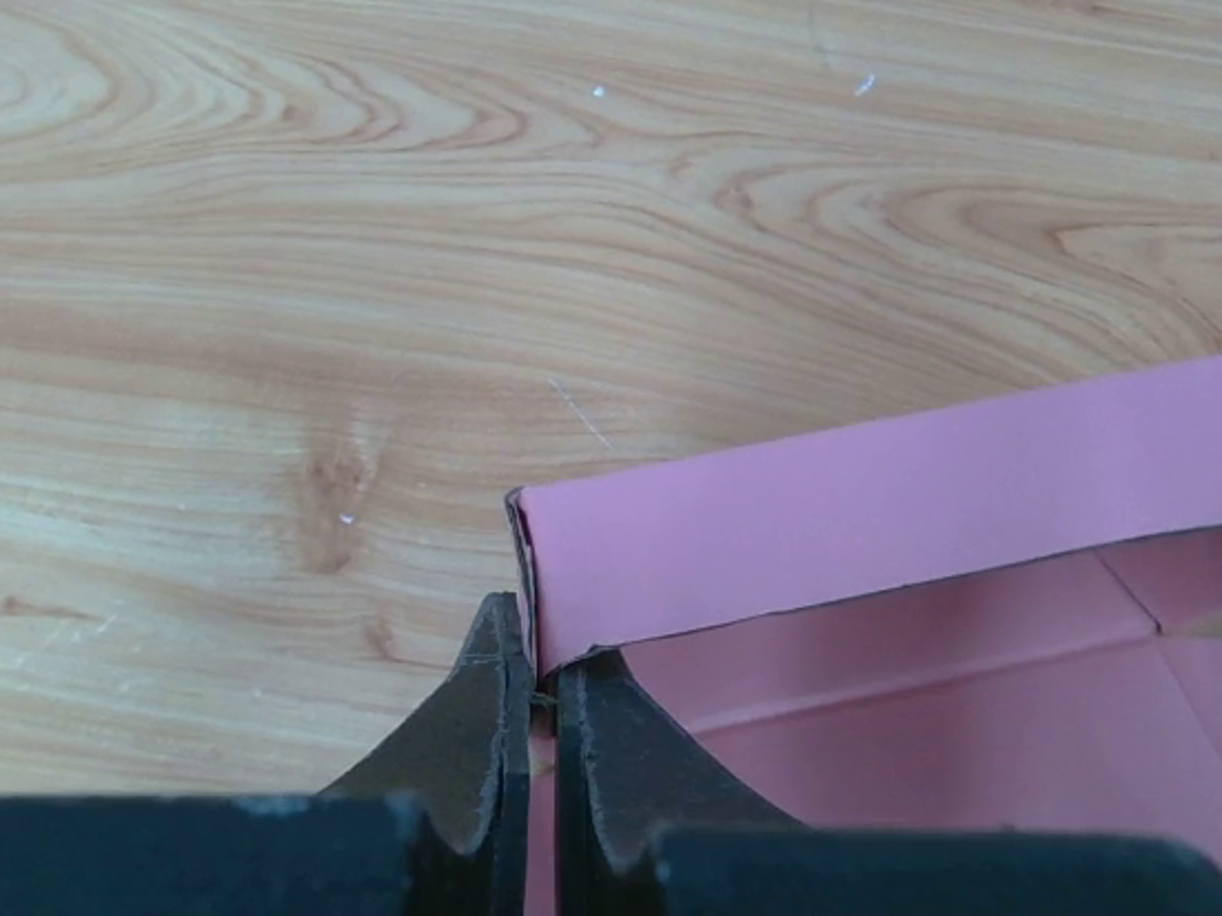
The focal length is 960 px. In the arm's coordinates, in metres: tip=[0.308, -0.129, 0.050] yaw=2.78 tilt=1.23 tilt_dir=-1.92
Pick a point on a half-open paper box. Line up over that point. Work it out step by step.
Half-open paper box: at (828, 657)
Going straight down, the gripper lands at: (544, 618)
Offset right in the image ≈ 0.052 m
Offset up in the image ≈ 0.000 m
Image right, in the arm's axes = (cos(yaw), sin(yaw)) = (cos(2.78), sin(2.78)) = (-0.935, 0.354)
Image up, in the arm's axes = (-sin(yaw), cos(yaw)) = (-0.354, -0.935)
Move = offset right × image right + offset up × image up = 0.052 × (-0.935, 0.354) + 0.000 × (-0.354, -0.935) = (-0.049, 0.018) m
New position = tip + move = (0.308, -0.129) + (-0.049, 0.018) = (0.259, -0.111) m
Distance to move = √((-0.049)² + 0.018²) = 0.052 m
Lined up before the move (within 0.02 m)? 0.052 ≥ 0.02, so no
